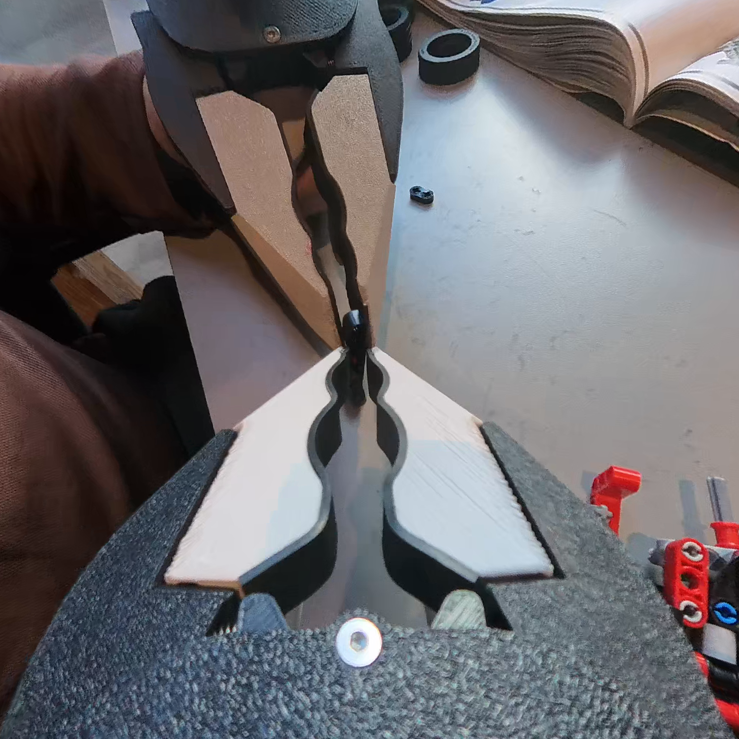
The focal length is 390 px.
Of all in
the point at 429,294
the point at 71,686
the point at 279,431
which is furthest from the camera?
the point at 429,294

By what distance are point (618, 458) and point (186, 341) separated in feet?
1.081

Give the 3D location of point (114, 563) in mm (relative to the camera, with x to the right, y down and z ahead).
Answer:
(-43, 32, 63)

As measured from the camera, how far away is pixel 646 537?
0.139m

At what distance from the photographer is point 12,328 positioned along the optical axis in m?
0.240

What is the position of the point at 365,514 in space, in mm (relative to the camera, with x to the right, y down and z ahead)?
(-2, 60, 159)

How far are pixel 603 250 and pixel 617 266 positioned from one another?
1.2 centimetres

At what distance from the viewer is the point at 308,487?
3.07 inches

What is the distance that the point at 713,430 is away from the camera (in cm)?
15.3

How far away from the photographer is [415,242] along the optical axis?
0.744 feet

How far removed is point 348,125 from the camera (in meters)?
0.151

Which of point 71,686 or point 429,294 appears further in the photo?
point 429,294

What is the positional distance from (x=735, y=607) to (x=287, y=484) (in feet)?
0.411

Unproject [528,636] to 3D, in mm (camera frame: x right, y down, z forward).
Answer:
(23, 38, 54)

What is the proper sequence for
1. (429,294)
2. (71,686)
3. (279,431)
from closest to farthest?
1. (71,686)
2. (279,431)
3. (429,294)

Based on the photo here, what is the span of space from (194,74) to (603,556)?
184 mm

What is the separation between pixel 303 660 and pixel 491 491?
4.7 centimetres

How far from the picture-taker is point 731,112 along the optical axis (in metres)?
0.207

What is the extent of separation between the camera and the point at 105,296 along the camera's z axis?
910mm

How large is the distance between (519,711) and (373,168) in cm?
15.9

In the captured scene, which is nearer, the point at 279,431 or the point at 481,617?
the point at 481,617

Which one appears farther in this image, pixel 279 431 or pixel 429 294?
pixel 429 294

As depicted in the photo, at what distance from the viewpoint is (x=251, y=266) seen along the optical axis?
24.1 cm
